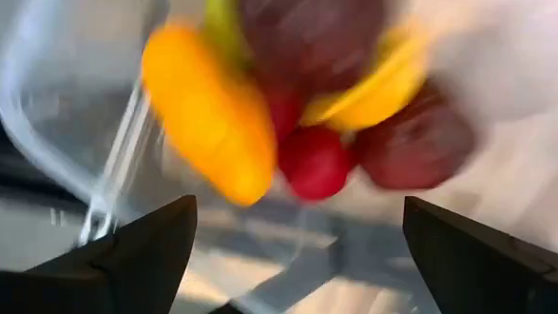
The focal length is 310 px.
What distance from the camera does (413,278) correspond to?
0.332 m

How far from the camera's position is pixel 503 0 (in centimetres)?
22.0

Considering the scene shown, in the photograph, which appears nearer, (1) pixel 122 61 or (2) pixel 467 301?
(2) pixel 467 301

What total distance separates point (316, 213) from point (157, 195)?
0.560 ft

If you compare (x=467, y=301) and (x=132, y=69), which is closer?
(x=467, y=301)

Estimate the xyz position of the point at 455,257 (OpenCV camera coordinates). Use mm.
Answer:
(46, 26, 81)

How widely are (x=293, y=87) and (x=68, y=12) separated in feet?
0.709

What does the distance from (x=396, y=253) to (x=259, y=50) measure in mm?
268

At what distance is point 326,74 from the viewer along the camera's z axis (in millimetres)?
157

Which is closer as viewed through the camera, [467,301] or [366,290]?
[467,301]

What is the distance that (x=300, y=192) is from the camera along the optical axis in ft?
0.757

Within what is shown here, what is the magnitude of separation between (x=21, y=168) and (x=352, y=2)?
350 millimetres

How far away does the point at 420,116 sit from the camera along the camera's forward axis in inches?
7.62

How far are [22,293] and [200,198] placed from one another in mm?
297

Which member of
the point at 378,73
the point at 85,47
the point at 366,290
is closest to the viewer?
the point at 378,73

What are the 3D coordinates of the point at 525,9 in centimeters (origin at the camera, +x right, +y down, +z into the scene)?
(17.5, -10.5, 22.2)

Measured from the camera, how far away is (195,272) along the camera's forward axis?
1.289 ft

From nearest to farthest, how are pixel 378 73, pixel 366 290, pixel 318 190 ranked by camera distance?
pixel 378 73
pixel 318 190
pixel 366 290

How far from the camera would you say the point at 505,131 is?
0.266 meters

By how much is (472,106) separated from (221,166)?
0.217 meters

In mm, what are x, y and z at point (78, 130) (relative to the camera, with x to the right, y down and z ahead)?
(-203, -26, 305)

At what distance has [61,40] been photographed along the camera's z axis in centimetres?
26.1

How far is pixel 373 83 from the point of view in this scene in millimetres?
173
